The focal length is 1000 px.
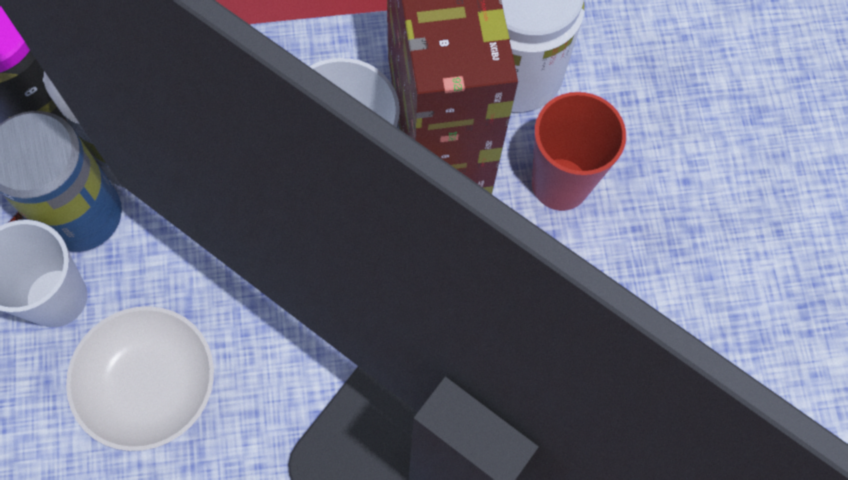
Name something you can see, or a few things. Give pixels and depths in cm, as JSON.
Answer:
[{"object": "bowl", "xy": [140, 378], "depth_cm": 75.4}]

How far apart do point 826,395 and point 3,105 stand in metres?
0.656

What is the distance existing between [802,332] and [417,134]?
35.4 centimetres

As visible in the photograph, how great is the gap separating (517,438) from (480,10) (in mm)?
287

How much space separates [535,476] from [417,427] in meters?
0.092

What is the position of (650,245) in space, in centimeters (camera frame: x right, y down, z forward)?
(18.3, 0.4, 80.4)

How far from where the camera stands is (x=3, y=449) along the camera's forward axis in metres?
0.738

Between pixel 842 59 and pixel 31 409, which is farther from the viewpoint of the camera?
pixel 842 59

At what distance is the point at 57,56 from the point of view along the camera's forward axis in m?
0.478

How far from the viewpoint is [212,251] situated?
648 millimetres

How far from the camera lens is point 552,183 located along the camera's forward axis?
0.756m

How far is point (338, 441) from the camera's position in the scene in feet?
2.414

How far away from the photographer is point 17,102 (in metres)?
0.731

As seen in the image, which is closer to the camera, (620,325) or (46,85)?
(620,325)

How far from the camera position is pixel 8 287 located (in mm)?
745

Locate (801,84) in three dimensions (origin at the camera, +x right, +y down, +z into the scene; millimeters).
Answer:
(324, -134, 858)

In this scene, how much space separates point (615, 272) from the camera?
0.796 m
